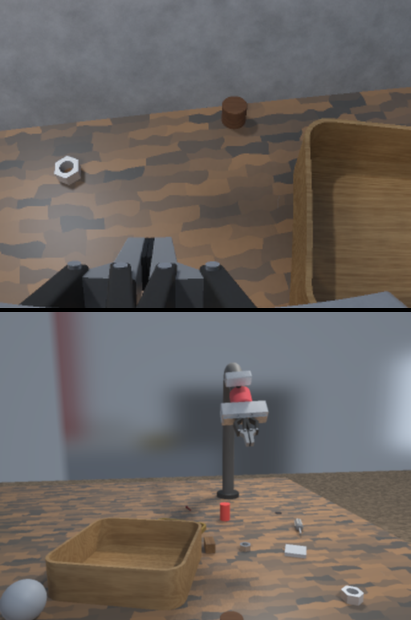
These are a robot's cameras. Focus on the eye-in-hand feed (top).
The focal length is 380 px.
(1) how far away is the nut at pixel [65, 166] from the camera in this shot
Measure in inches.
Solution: 19.4 inches
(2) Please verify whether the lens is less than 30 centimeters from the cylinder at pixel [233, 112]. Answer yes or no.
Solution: no
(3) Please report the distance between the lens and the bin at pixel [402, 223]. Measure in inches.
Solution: 17.3 inches
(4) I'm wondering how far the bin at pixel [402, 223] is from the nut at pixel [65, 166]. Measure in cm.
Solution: 45.3 centimeters
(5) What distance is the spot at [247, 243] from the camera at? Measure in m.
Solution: 0.434 meters
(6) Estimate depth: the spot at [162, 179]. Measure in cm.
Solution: 48.8 centimeters
